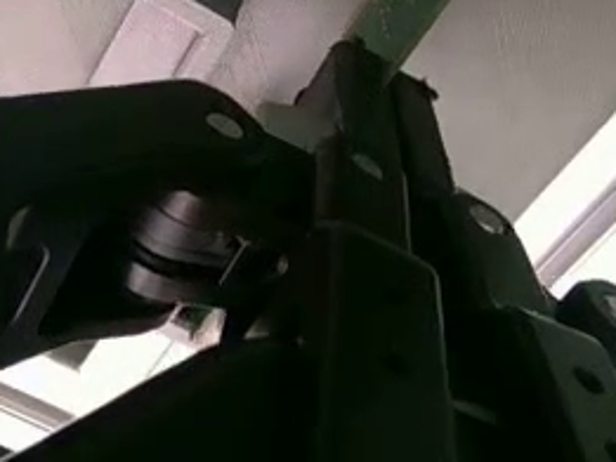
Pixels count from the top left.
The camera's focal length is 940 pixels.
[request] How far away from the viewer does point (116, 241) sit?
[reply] 11.1 centimeters
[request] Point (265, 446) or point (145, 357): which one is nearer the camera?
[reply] Point (265, 446)
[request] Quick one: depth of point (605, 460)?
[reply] 8.6 centimeters
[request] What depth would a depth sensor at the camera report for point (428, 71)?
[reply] 17.7 centimeters
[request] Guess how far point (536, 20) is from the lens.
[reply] 17.0 centimeters
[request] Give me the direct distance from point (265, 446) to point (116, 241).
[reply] 4.0 centimeters
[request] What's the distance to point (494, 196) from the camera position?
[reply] 19.3 centimeters
